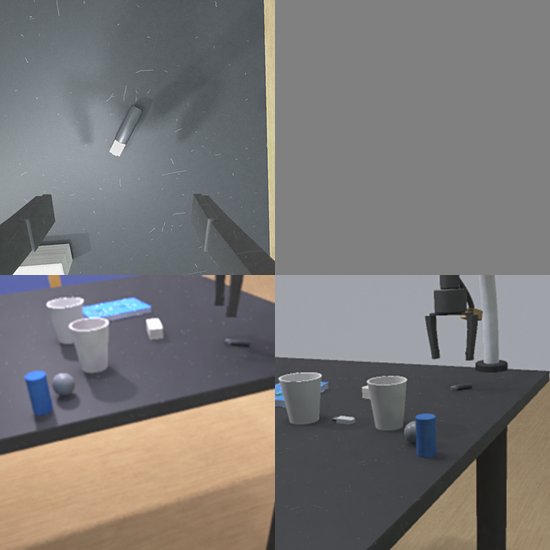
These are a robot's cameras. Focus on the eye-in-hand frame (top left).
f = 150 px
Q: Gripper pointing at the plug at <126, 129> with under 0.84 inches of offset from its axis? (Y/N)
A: N.
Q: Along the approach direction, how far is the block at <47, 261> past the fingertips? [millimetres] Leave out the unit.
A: 58
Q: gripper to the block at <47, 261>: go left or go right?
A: left
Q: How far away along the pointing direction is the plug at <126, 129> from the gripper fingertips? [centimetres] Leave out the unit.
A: 6
